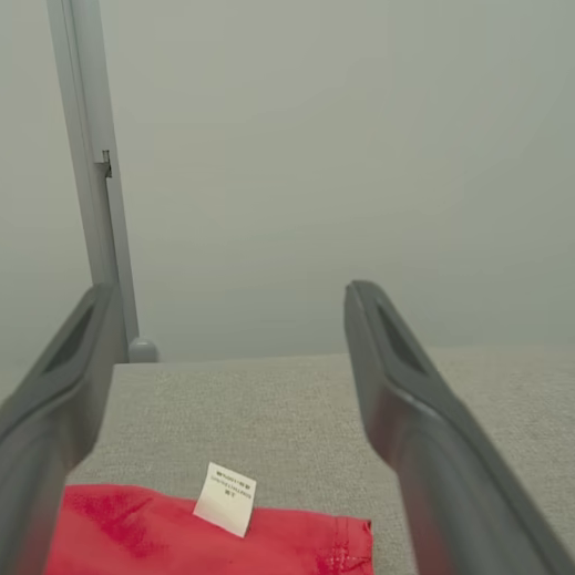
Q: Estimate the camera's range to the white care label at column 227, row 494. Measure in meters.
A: The camera is 0.259 m from the white care label at column 227, row 494.
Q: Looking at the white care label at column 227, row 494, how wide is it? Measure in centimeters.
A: I'd estimate 2.5 cm.
